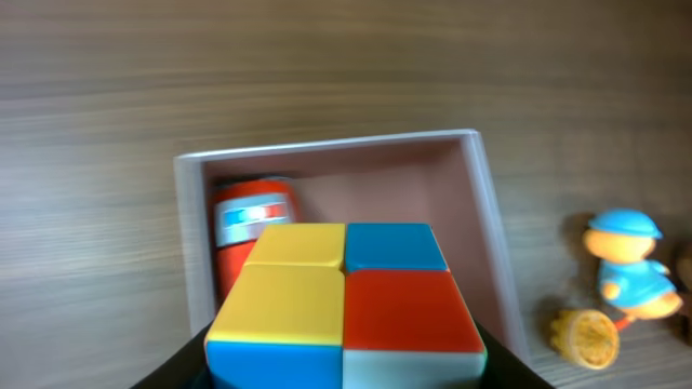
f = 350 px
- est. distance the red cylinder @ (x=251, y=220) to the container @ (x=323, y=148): 67 millimeters
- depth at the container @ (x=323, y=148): 236 millimeters
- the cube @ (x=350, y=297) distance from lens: 72 millimeters
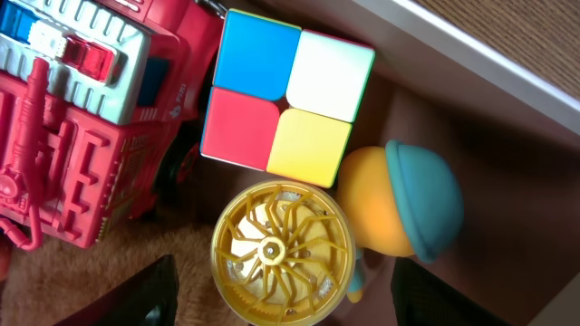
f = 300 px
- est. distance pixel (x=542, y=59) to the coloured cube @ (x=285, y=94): 131 millimeters
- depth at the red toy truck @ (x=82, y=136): 87 millimeters
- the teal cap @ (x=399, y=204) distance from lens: 111 millimeters
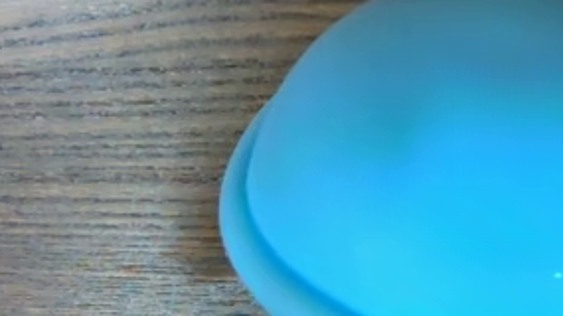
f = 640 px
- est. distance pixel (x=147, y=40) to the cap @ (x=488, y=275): 69 millimeters
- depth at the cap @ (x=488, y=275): 49 millimeters
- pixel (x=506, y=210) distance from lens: 49 millimeters
